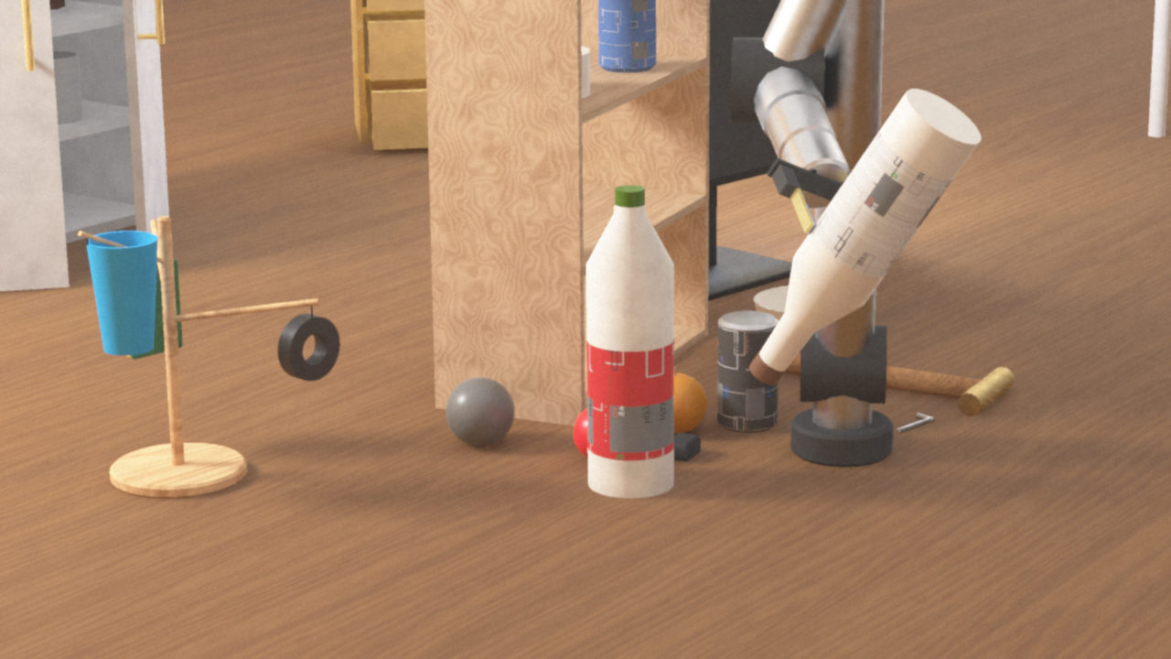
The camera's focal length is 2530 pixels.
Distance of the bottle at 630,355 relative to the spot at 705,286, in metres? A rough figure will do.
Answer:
My estimate is 0.6 m.
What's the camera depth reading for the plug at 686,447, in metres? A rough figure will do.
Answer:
Maybe 2.7 m.
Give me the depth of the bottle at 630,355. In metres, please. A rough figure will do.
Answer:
Looks like 2.5 m.
